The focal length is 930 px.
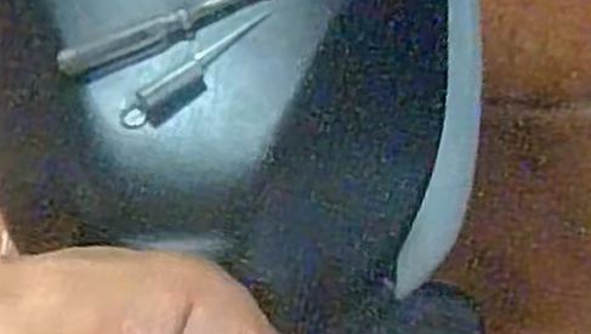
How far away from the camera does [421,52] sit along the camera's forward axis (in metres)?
0.557

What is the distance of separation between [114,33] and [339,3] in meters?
0.137

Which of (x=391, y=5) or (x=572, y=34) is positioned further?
(x=572, y=34)

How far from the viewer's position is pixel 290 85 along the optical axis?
555 millimetres

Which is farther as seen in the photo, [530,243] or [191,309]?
[530,243]

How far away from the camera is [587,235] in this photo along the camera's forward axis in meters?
1.222

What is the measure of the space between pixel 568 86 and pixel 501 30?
0.504ft

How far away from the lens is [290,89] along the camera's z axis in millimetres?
555

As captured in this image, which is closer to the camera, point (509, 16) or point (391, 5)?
point (391, 5)

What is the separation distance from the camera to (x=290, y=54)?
559mm

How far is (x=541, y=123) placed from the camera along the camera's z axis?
134.8 cm

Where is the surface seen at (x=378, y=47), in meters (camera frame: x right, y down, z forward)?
(0.050, -0.072, 0.558)

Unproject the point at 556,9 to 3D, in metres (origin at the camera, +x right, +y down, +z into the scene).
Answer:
(0.400, -0.242, 1.421)

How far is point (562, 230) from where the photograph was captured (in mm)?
1245

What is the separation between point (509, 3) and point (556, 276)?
0.469 m

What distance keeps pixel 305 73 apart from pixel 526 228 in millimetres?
789

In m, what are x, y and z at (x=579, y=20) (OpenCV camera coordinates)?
(0.426, -0.220, 1.390)

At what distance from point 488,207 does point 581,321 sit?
209mm

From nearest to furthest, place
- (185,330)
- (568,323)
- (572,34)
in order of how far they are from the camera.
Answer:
(185,330) < (568,323) < (572,34)

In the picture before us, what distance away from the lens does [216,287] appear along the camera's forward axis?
0.710ft

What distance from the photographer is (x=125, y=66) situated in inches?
21.71

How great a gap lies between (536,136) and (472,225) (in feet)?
0.541

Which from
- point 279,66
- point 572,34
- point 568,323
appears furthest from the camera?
point 572,34
